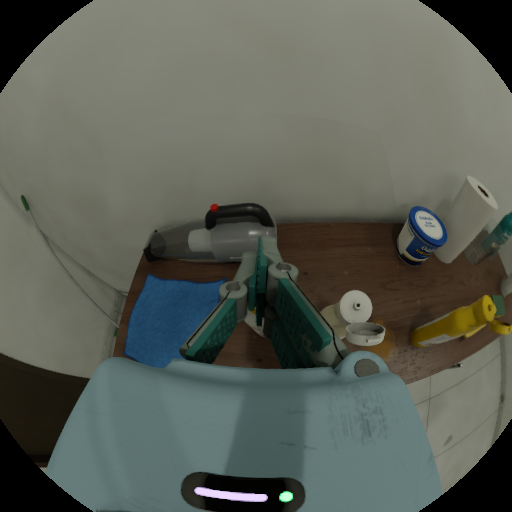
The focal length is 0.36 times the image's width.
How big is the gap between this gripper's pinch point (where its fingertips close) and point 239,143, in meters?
0.297

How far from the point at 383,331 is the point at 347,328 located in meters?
0.036

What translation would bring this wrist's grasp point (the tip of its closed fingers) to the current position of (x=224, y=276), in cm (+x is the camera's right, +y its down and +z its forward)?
(-7.5, 3.6, 29.0)

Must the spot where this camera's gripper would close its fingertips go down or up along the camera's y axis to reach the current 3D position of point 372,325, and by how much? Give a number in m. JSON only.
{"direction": "down", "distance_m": 0.058}

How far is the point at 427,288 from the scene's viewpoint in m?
0.303

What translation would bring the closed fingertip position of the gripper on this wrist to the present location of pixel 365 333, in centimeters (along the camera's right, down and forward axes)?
(10.6, 6.5, 1.6)

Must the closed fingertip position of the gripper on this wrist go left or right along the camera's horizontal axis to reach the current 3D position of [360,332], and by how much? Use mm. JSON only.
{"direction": "right", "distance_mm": 103}

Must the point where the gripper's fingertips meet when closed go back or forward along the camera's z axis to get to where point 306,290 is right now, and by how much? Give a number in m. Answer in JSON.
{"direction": "forward", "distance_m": 0.239}

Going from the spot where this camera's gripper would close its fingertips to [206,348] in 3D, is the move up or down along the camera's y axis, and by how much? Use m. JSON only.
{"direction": "down", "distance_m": 0.024}

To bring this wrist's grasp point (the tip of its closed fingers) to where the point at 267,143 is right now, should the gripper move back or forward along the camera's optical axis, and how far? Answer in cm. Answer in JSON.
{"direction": "forward", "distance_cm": 17.9}

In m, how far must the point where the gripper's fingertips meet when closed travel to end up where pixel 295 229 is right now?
0.355

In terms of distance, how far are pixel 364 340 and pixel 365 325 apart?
3.8cm

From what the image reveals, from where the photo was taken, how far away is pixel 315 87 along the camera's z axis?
0.200 metres

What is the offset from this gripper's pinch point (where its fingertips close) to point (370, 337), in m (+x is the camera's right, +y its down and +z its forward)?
(0.094, 0.056, -0.009)

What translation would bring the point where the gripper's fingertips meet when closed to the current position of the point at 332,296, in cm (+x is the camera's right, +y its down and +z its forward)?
(15.8, 7.3, 22.1)

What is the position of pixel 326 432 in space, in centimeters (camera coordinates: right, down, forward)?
(1.3, 3.2, 2.0)

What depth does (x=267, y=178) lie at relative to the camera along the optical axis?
0.382 meters

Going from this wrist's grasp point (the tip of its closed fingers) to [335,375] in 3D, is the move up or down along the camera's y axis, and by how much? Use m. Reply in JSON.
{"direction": "down", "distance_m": 0.019}

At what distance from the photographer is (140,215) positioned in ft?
1.647
